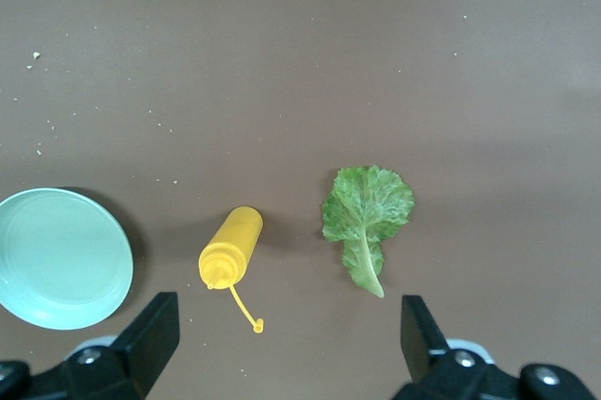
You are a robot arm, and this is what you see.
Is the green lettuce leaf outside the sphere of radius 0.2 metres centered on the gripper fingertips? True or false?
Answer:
True.
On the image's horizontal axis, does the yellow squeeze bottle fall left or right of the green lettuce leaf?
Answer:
left
